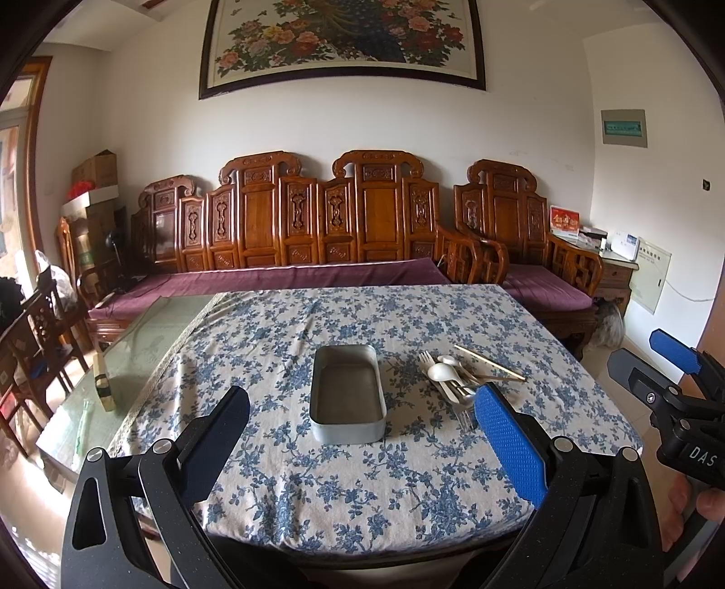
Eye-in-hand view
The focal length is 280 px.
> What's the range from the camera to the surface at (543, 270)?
Looks like 1.47 m.
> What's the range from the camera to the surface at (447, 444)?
Looks like 0.41 m.
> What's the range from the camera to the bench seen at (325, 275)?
Looks like 1.39 m.
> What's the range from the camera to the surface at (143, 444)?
Looks like 0.36 m.
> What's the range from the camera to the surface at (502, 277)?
Looks like 1.07 m.
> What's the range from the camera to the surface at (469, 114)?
Looks like 1.33 m.
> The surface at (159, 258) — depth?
1.52 m.
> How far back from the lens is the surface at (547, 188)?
Around 1.51 m.
